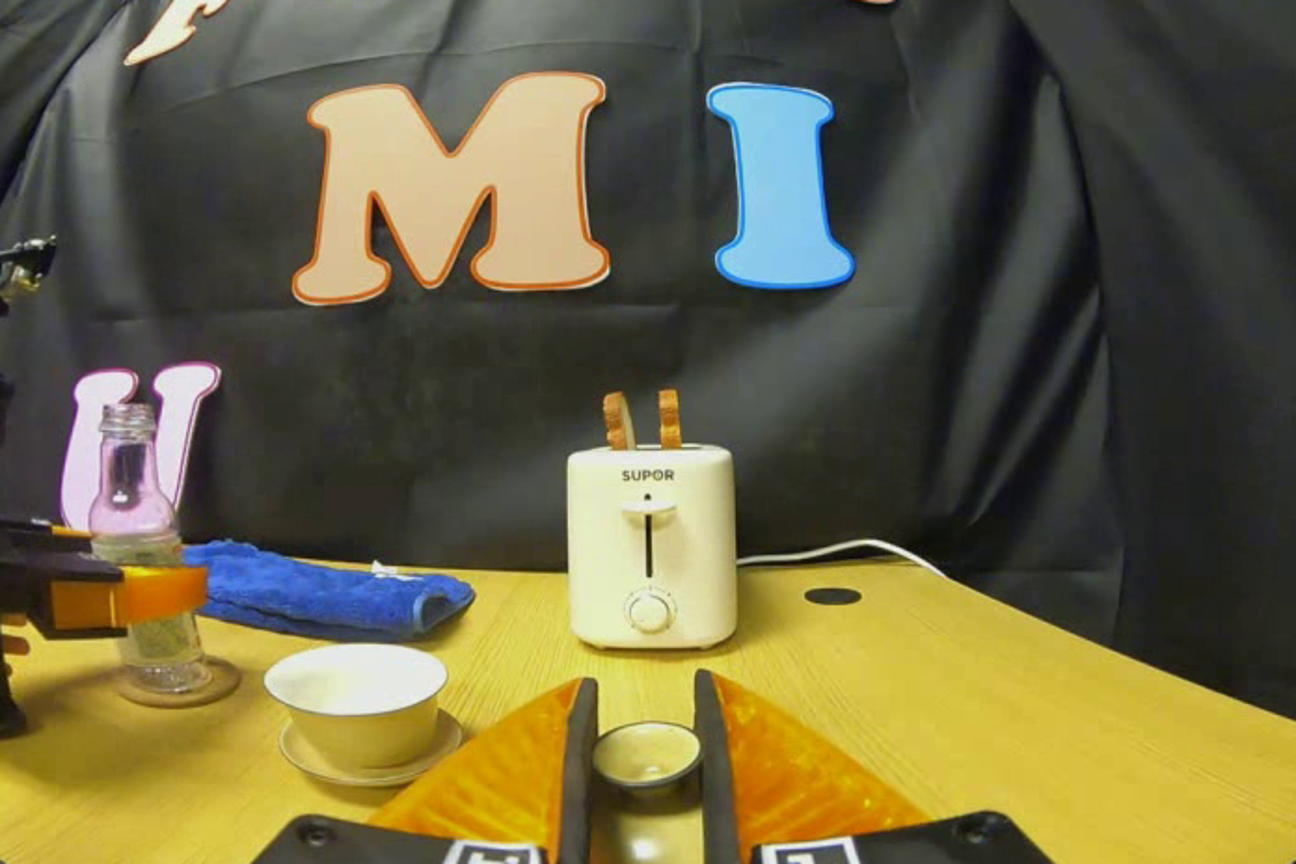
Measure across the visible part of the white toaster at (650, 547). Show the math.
Actual span ≈ 13.5 cm
Endpoints: (569, 549), (735, 545)
Span in pixels = sqrt((735 - 569)^2 + (549 - 545)^2) = 166 px
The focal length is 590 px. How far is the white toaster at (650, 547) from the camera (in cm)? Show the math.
Distance from the camera = focal length * actual span / span in pixels = 590 * 13.5 / 166 = 48.0 cm
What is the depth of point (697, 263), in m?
0.72
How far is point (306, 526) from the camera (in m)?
0.72
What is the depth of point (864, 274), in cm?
73.1
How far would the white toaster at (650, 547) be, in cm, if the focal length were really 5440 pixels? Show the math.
Distance from the camera = focal length * actual span / span in pixels = 5440 * 13.5 / 166 = 442.4 cm
